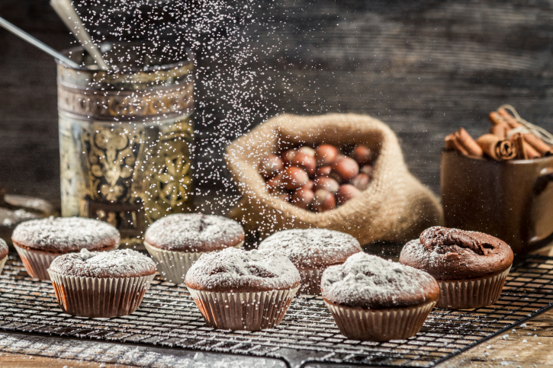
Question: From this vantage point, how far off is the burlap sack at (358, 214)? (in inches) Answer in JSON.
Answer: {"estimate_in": 30}

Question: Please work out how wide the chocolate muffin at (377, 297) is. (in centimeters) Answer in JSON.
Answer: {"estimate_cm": 7}

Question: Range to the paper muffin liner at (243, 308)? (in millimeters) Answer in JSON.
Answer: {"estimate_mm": 636}

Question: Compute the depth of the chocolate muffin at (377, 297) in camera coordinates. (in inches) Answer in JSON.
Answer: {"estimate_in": 24}

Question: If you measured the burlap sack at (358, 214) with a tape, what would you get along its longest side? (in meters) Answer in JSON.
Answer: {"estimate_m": 0.17}

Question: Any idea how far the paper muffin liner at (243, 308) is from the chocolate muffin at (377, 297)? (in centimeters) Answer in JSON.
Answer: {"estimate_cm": 8}

